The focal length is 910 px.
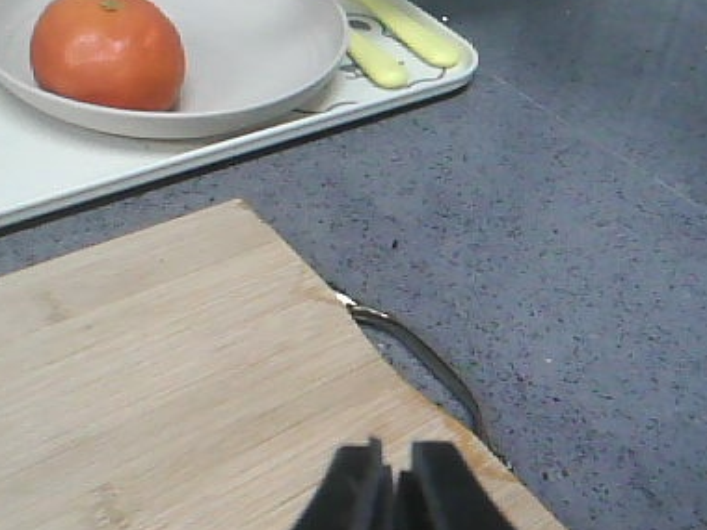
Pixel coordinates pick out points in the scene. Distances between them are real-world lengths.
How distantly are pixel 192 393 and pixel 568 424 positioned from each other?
14.2 cm

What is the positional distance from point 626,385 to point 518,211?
4.58 inches

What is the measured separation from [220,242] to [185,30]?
214mm

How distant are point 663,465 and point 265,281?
17.0 centimetres

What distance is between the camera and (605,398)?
35.8 centimetres

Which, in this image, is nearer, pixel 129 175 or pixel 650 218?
pixel 129 175

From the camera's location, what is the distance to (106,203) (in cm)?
42.7

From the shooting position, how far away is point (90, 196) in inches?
16.29

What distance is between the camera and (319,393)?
32.8 cm

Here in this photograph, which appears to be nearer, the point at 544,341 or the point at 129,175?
the point at 544,341

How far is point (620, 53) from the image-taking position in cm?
58.5

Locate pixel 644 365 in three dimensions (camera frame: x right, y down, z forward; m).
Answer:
(0.121, 0.042, 0.373)

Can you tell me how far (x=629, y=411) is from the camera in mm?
354

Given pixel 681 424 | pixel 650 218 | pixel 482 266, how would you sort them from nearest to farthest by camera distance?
1. pixel 681 424
2. pixel 482 266
3. pixel 650 218

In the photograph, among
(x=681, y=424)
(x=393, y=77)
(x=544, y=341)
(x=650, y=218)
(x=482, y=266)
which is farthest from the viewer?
(x=393, y=77)

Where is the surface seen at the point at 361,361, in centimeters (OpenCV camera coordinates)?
(0.3, 3.6, 34.1)

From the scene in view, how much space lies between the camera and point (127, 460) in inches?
11.87

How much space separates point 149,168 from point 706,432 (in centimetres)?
26.5

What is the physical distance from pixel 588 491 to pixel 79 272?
0.699ft

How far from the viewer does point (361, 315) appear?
1.237 ft

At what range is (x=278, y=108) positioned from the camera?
0.457 meters

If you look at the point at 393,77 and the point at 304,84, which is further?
the point at 393,77

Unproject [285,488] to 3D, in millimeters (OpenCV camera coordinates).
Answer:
(-22, 73, 297)
